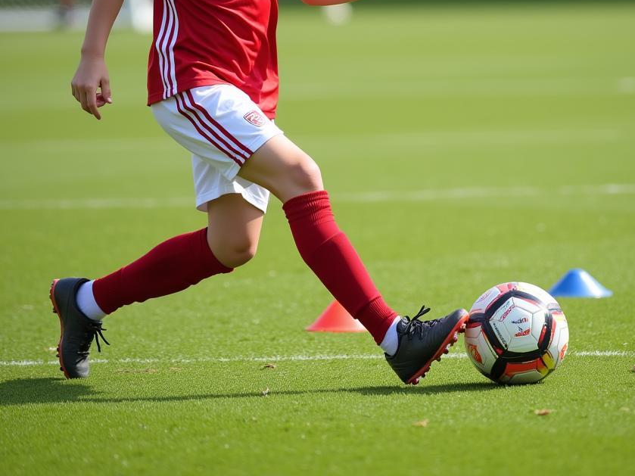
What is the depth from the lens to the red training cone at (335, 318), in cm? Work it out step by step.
Edge pixels: (306, 328), (365, 328)
Physical span across the line of sight ≈ 21.7 cm
Apparent span = 365 − 306 = 59 px
Focal length ≈ 2610 px
Distance from the camera = focal length × physical span ÷ apparent span = 2610 × 21.7 ÷ 59 = 959.9 cm
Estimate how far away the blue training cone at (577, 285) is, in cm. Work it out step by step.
Edge pixels: (549, 291), (612, 292)
Physical span across the line of sight ≈ 24.5 cm
Apparent span = √((612 − 549)² + (292 − 291)²) = 63 px
Distance from the camera = focal length × physical span ÷ apparent span = 2610 × 24.5 ÷ 63 = 1015.0 cm
